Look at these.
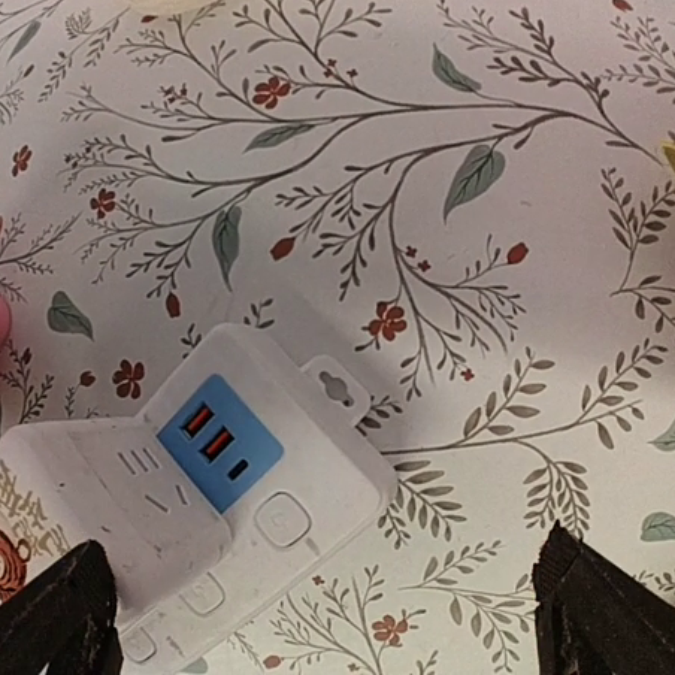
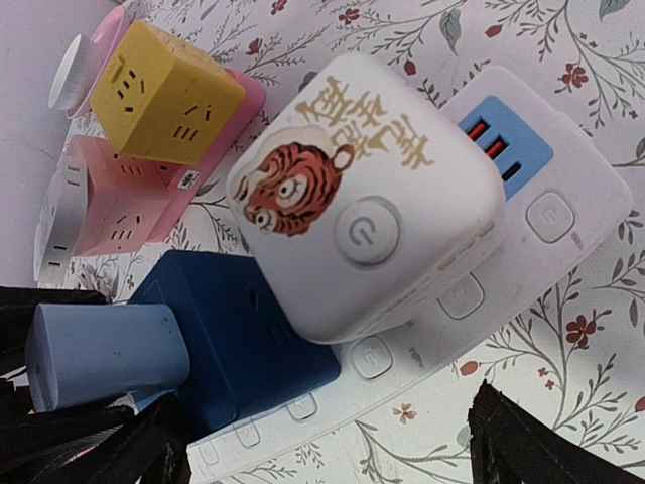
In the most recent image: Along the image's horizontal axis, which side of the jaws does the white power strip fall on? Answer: right
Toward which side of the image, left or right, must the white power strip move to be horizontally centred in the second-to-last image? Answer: right
